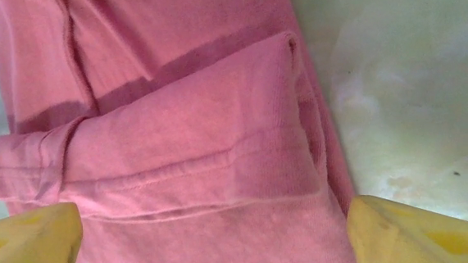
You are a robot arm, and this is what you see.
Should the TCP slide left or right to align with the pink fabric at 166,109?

Left.

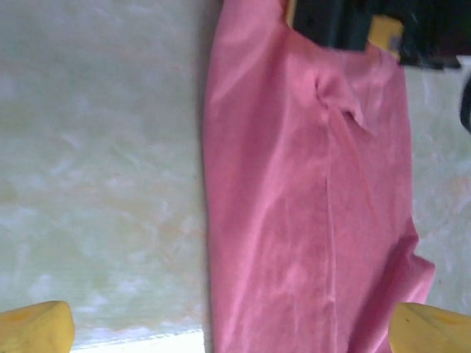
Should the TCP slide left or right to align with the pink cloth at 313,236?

Right.

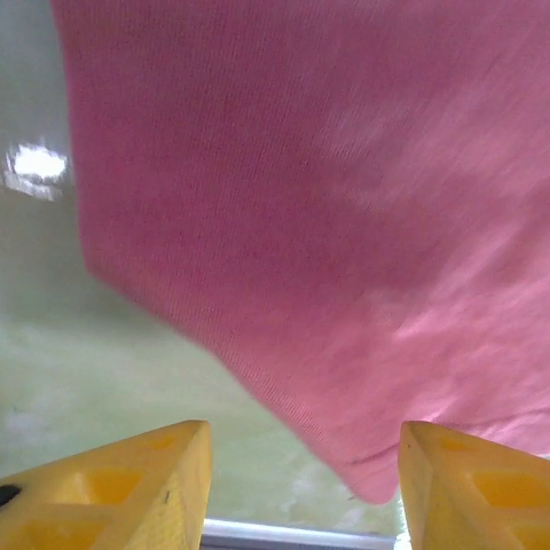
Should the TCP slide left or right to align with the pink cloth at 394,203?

Right.

